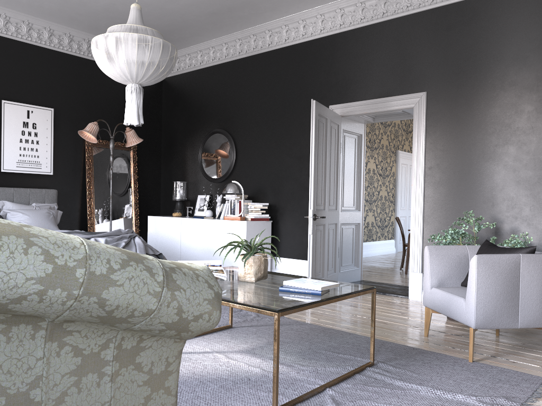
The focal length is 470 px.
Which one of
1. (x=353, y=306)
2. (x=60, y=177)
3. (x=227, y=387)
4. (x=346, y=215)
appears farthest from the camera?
(x=60, y=177)

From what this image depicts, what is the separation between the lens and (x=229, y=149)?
782 centimetres

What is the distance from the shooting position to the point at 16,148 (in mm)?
7041

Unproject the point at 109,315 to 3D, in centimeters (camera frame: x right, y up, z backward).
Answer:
(-40, -26, -116)

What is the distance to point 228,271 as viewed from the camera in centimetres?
388

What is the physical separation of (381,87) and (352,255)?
7.93 feet

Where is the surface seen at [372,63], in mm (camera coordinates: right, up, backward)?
(1327, 1955, -6143)

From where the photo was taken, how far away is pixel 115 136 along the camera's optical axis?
833 cm

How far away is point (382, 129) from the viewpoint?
1102cm

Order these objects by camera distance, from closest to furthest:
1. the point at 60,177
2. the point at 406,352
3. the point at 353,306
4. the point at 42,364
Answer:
the point at 42,364 < the point at 406,352 < the point at 353,306 < the point at 60,177

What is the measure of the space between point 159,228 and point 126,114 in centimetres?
386

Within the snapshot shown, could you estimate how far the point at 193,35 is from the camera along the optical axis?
25.5 ft

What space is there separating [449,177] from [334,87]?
81.8 inches

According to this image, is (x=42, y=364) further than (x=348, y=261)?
No

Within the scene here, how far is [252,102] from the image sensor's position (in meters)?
7.53

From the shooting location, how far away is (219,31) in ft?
24.8

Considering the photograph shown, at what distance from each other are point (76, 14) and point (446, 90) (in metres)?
5.39

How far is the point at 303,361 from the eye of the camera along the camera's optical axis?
3377mm

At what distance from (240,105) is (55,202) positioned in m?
3.32

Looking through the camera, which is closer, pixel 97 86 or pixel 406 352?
pixel 406 352

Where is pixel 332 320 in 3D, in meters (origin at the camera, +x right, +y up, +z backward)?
(0.60, -1.07, -4.64)

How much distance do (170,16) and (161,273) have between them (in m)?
6.65

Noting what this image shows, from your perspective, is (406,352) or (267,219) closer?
(406,352)
